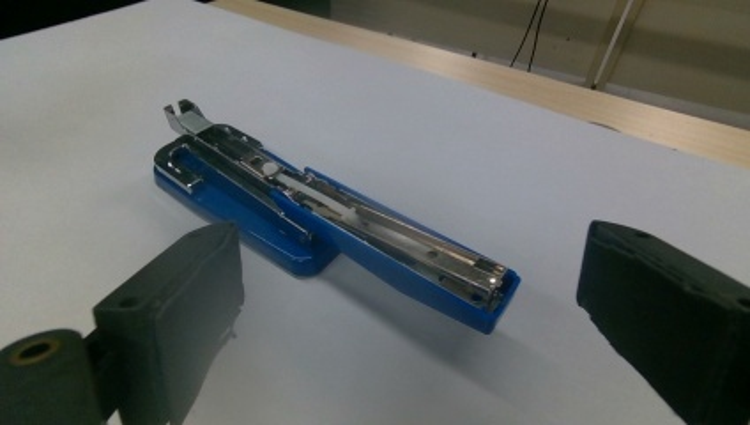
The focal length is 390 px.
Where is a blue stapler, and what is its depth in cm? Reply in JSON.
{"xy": [305, 218], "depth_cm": 17.5}
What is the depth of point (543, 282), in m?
0.181
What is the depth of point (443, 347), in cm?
15.8
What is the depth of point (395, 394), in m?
0.145
